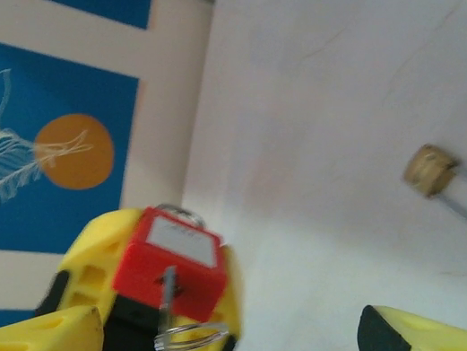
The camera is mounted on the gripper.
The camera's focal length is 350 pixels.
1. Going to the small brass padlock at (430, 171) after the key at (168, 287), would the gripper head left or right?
right
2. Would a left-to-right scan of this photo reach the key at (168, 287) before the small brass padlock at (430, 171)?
yes
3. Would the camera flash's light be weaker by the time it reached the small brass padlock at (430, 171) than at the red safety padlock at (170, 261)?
yes
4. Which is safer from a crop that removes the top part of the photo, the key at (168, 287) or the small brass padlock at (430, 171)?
the key
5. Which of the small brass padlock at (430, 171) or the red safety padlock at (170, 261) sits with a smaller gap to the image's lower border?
the red safety padlock
